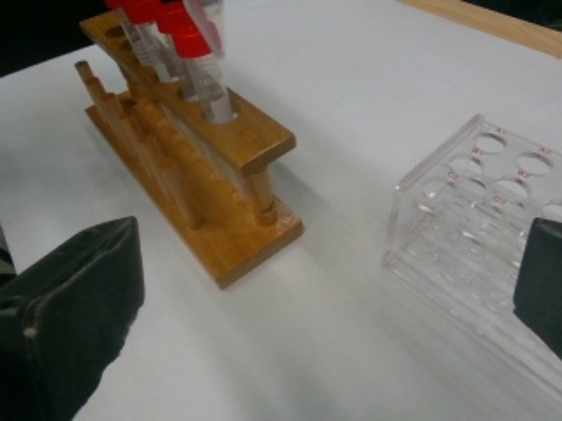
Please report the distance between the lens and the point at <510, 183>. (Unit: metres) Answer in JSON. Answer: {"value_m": 0.186}
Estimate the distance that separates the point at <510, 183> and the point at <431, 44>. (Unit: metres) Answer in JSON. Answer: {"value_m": 0.286}
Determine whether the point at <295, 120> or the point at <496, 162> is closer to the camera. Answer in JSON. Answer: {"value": "point at <496, 162>"}
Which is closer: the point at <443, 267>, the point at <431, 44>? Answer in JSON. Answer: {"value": "point at <443, 267>"}
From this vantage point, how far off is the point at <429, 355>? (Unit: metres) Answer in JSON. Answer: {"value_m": 0.203}
